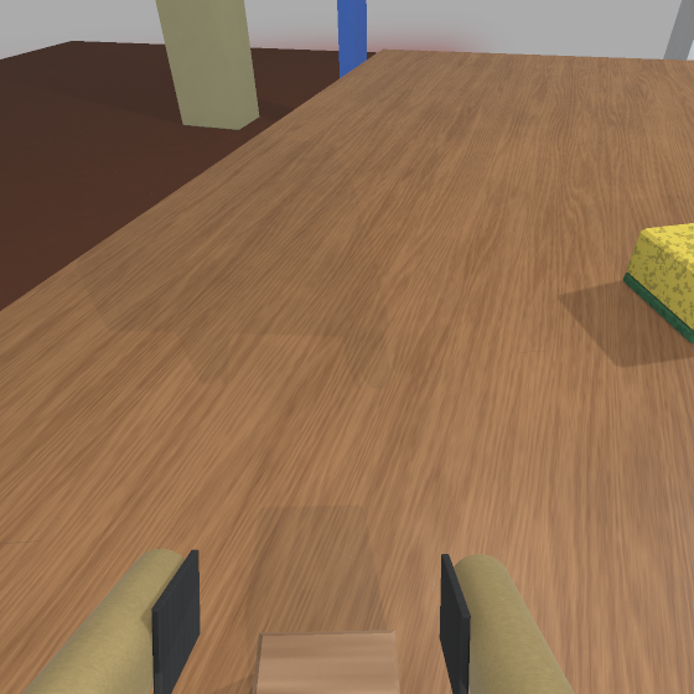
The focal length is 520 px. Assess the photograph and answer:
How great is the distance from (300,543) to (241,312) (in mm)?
154

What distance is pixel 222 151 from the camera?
8.279 ft

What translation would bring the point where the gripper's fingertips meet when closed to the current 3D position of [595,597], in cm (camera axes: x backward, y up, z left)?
(-6.1, -3.0, -8.9)

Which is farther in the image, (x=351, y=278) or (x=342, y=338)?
(x=351, y=278)

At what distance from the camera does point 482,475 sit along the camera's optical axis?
8.44 inches

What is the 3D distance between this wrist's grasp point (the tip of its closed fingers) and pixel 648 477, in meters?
0.160

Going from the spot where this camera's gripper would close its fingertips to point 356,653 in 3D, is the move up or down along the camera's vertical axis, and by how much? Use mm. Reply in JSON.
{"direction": "down", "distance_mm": 28}

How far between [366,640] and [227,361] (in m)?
0.165

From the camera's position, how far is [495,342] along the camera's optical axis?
0.279 meters

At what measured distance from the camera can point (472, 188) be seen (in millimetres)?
433

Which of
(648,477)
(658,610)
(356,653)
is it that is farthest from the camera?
(648,477)

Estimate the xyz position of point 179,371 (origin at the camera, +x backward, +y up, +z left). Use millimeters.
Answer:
(-270, -12, 87)

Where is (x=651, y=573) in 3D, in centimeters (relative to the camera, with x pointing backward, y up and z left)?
(-18.1, -7.8, -10.5)

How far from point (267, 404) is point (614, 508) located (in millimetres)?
153

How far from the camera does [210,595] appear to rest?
0.590ft

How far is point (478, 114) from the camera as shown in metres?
0.589

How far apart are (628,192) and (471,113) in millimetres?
241

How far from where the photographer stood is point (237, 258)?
35.7cm

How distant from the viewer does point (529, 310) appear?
301 millimetres

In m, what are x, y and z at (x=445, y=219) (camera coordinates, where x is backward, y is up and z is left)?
(-0.392, 0.095, -0.074)

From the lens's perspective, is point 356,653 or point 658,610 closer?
point 356,653

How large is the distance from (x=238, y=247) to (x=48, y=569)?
0.237 metres

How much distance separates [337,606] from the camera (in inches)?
6.91

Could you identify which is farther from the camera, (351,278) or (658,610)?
(351,278)

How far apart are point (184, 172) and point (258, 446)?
2.357 metres

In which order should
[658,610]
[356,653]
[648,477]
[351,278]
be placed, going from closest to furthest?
[356,653] < [658,610] < [648,477] < [351,278]
